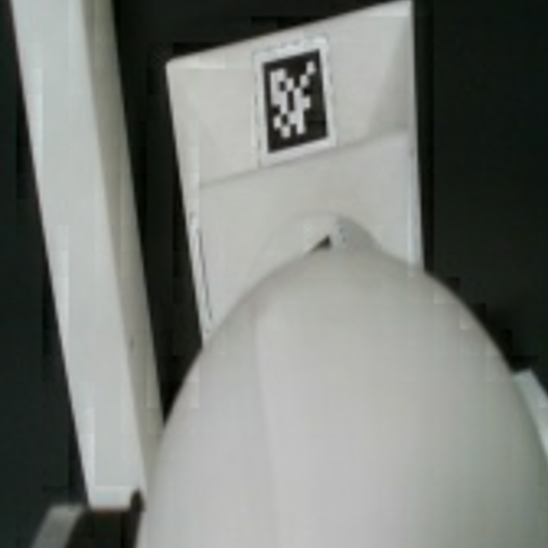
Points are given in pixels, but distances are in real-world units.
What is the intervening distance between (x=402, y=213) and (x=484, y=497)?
78 millimetres

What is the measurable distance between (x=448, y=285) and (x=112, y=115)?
132mm

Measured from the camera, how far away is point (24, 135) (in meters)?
0.196

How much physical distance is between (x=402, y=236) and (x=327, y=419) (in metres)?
0.080

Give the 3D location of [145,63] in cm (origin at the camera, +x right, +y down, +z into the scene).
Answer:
(-4.6, -4.3, 19.0)

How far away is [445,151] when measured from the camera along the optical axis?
0.640ft

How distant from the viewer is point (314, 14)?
0.187 m

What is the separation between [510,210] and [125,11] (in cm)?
15.2

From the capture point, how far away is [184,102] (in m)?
0.183

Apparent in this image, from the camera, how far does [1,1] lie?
0.188m

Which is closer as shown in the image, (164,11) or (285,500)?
(285,500)

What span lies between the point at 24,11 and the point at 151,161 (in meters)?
0.050

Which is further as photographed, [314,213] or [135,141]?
[135,141]

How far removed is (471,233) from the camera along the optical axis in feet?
0.659

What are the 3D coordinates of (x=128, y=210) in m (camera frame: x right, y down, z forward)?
(-0.050, -0.012, 0.184)

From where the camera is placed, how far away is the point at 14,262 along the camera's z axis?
204 mm

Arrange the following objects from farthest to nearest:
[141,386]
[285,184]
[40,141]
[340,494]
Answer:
[141,386] → [40,141] → [285,184] → [340,494]

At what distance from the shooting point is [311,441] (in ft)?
0.205

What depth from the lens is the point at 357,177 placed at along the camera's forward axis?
13.3 cm

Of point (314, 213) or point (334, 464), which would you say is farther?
point (314, 213)

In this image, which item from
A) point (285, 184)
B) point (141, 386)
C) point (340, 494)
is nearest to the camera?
point (340, 494)

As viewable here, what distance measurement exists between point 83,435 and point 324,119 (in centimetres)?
10.4

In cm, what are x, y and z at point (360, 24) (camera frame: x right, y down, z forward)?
(3.0, -4.9, 17.9)
